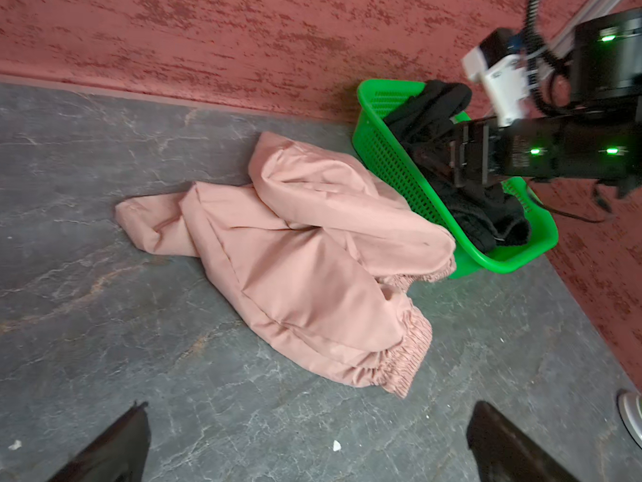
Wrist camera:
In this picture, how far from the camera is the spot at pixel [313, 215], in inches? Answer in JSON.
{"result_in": 14.7}
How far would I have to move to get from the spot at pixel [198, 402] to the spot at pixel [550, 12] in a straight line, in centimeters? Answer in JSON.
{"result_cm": 86.5}
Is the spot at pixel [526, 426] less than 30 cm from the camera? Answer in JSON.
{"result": false}
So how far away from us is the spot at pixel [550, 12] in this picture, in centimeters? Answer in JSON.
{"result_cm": 64.5}
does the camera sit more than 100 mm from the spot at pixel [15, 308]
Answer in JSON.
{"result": true}
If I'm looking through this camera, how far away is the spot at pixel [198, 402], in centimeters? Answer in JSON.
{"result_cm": 30.0}
